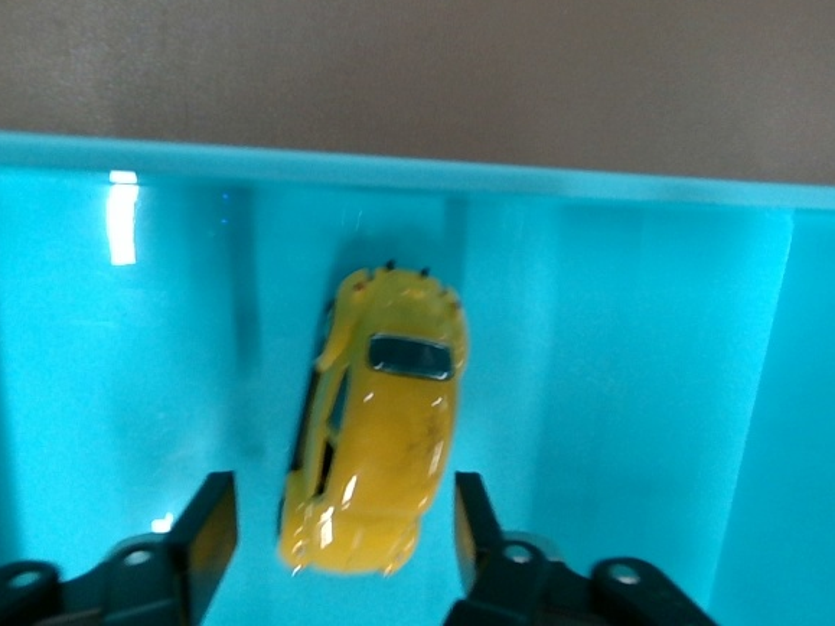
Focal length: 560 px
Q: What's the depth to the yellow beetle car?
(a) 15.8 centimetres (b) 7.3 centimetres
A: a
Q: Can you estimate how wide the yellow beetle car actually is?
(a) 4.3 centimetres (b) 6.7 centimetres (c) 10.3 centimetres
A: a
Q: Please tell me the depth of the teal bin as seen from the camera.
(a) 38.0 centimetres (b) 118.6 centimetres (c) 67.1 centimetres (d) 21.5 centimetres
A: d
